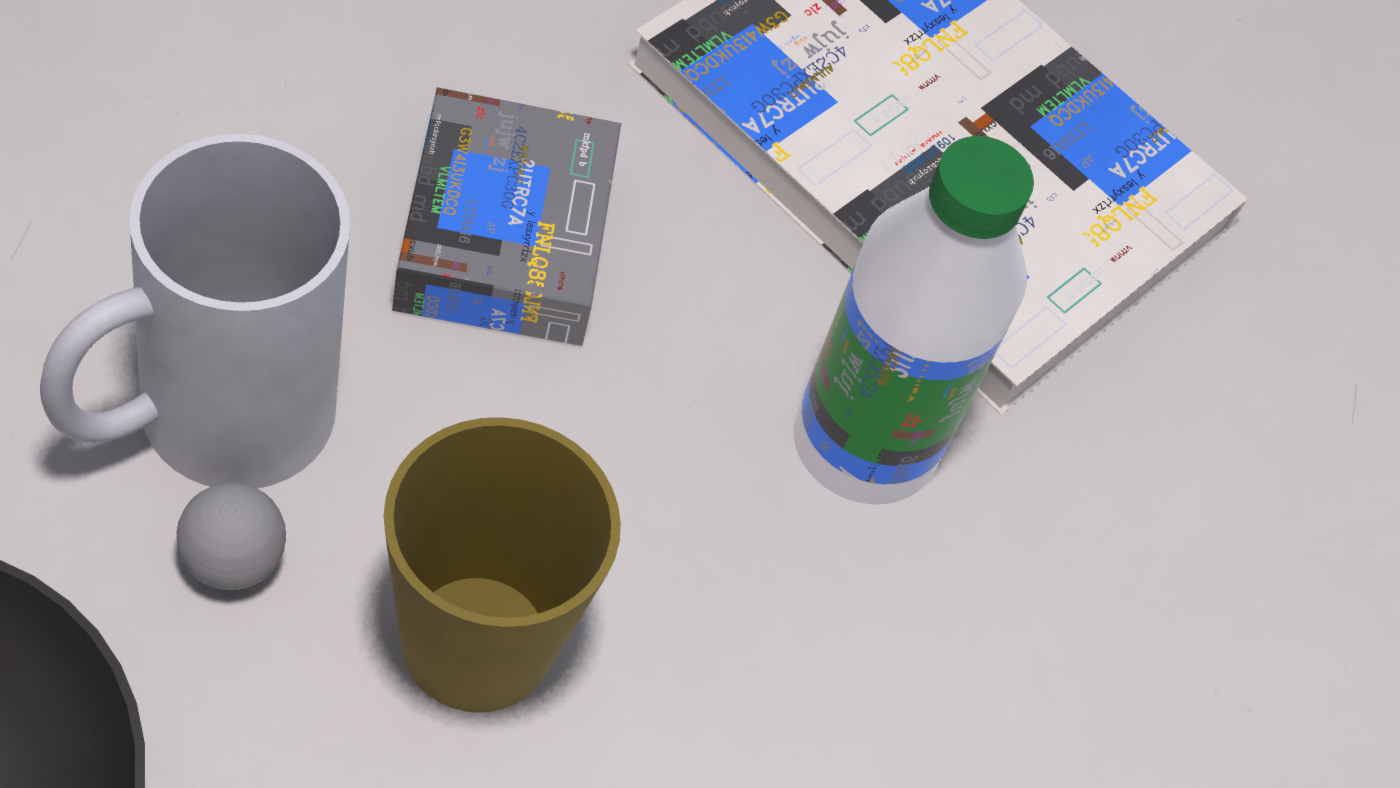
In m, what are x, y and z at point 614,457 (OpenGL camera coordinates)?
(-0.030, -0.023, -0.835)

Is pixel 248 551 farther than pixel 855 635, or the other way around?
pixel 855 635

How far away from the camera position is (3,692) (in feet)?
2.431

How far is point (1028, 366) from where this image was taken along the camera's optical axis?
86.0cm

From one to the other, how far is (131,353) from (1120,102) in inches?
15.63

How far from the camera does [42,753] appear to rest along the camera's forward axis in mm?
734

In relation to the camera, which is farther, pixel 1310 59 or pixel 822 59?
pixel 1310 59

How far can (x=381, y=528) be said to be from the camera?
0.804 meters

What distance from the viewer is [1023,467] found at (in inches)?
33.95

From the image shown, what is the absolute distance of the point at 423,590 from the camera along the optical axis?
2.289ft

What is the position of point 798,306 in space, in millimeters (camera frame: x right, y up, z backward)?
(37, 33, -883)

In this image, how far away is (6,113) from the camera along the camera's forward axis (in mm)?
867

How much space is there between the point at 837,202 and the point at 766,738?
213 millimetres

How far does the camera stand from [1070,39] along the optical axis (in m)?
0.978

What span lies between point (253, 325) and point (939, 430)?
0.781ft

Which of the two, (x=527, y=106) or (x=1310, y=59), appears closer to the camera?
(x=527, y=106)

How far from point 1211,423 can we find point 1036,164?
121 millimetres
